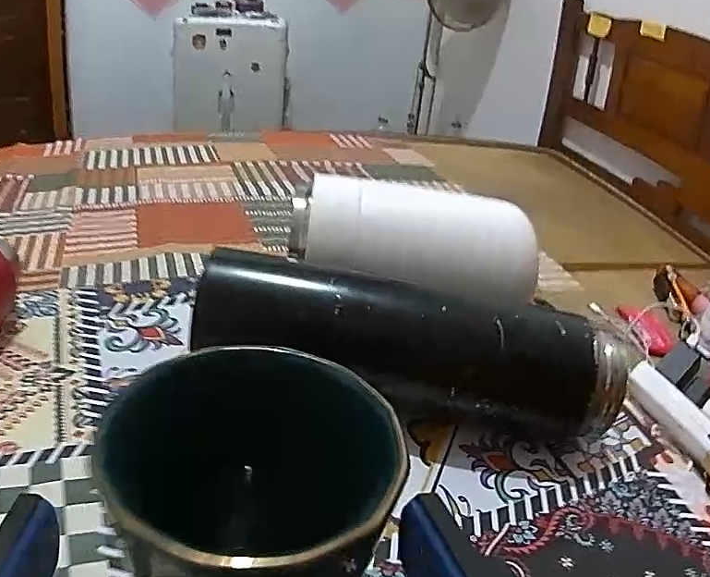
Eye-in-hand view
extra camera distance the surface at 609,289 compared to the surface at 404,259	63.0cm
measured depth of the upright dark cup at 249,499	16.3cm
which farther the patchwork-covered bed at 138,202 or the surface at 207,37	the surface at 207,37
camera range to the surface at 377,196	30.6cm
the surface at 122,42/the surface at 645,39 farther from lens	the surface at 122,42
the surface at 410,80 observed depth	234.6cm
